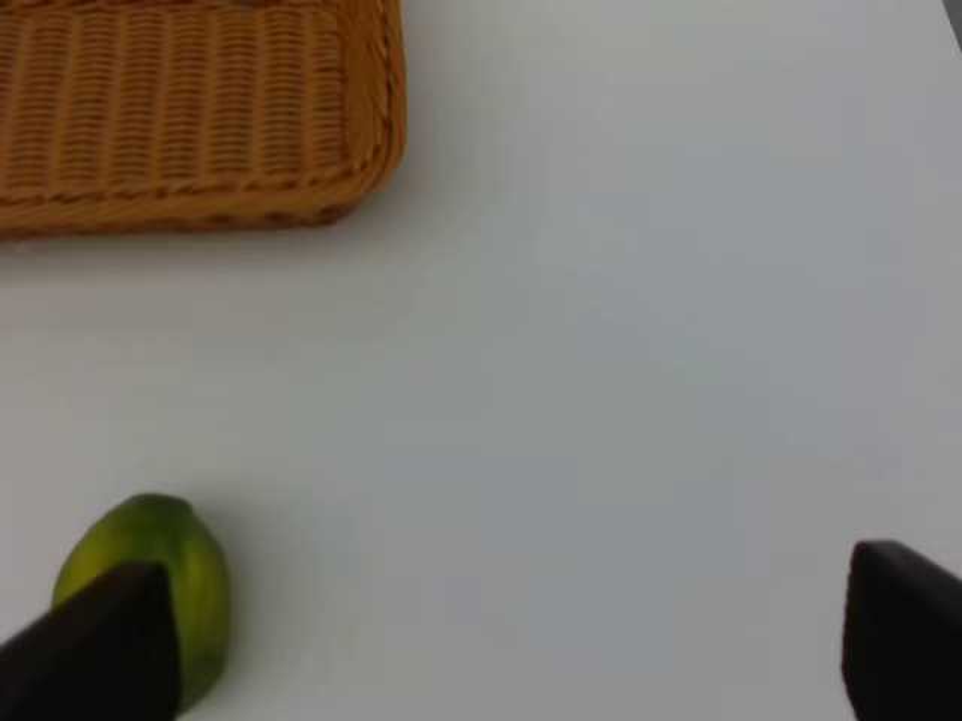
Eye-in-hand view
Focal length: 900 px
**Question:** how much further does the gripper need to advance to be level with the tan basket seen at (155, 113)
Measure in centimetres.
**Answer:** Approx. 37.5 centimetres

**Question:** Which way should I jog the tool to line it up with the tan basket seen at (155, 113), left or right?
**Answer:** Left

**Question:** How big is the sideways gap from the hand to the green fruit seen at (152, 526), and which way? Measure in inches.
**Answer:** 4.9 inches left

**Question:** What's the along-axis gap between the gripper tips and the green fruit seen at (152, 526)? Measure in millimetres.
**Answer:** Approx. 189 millimetres

